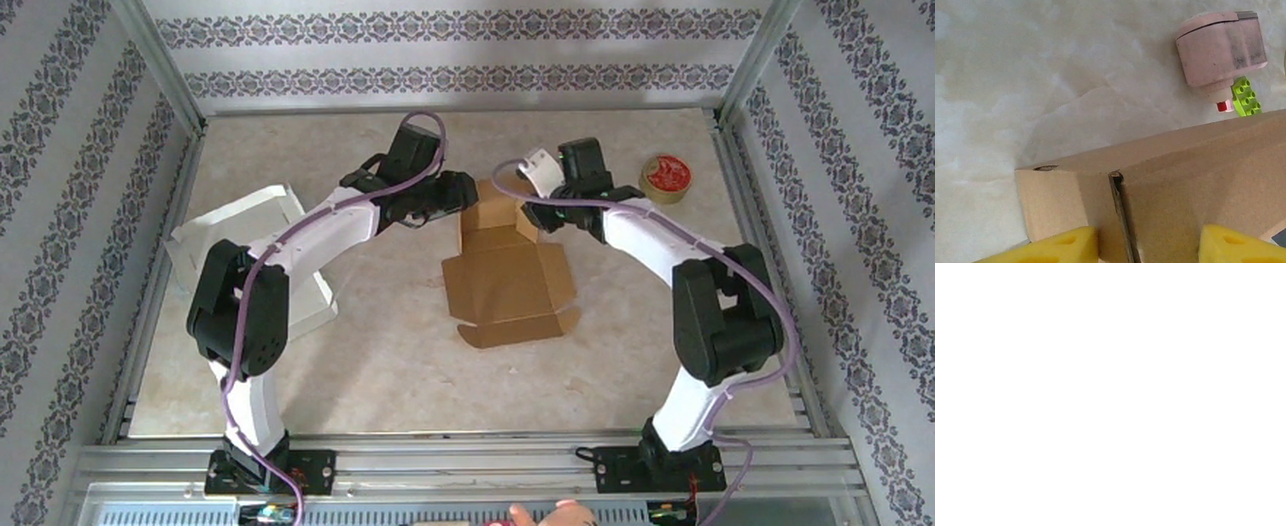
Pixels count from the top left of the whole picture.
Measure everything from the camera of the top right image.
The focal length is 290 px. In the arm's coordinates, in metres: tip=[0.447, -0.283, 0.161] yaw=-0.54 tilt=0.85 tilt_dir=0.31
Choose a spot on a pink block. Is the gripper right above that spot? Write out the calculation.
Pink block: pixel (1220, 47)
Going straight down, the gripper lands at: (1149, 239)
Gap right in the image ≈ 0.139 m
Gap up in the image ≈ 0.137 m
Image right, in the arm's axes = (cos(yaw), sin(yaw)) = (cos(-0.54), sin(-0.54)) = (0.858, -0.514)
Image up, in the arm's axes = (-sin(yaw), cos(yaw)) = (0.514, 0.858)
Move = gap right × image right + gap up × image up = 0.139 × (0.858, -0.514) + 0.137 × (0.514, 0.858) = (0.190, 0.046) m
Goal = tip + move = (0.447, -0.283) + (0.190, 0.046) = (0.637, -0.237) m
Distance to move = √(0.190² + 0.046²) = 0.195 m
Lined up (within 0.02 m)? 0.195 ≥ 0.02, so no
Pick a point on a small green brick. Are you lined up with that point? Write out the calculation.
Small green brick: pixel (1246, 97)
Going straight down, the gripper lands at: (1149, 239)
Gap right in the image ≈ 0.231 m
Gap up in the image ≈ 0.115 m
Image right, in the arm's axes = (cos(yaw), sin(yaw)) = (cos(-0.54), sin(-0.54)) = (0.858, -0.514)
Image up, in the arm's axes = (-sin(yaw), cos(yaw)) = (0.514, 0.858)
Move = gap right × image right + gap up × image up = 0.231 × (0.858, -0.514) + 0.115 × (0.514, 0.858) = (0.257, -0.020) m
Goal = tip + move = (0.447, -0.283) + (0.257, -0.020) = (0.704, -0.303) m
Distance to move = √(0.257² + (-0.020)²) = 0.258 m
Lined up (within 0.02 m)? 0.258 ≥ 0.02, so no
